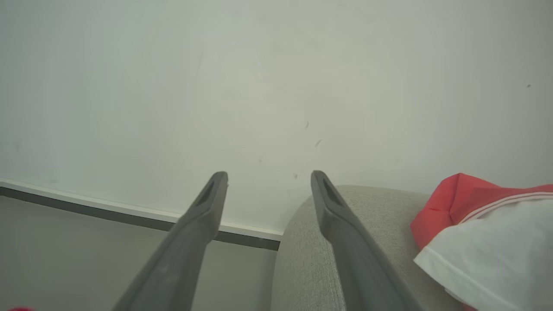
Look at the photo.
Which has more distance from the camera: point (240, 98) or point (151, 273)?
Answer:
Point (240, 98)
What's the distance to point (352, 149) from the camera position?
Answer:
~17.8 inches
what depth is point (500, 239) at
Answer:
~5.2 inches
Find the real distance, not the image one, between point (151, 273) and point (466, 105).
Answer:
~21.5 inches
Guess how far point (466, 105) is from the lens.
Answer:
~15.5 inches
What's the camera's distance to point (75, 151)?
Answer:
~19.8 inches
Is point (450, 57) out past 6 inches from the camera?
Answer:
Yes
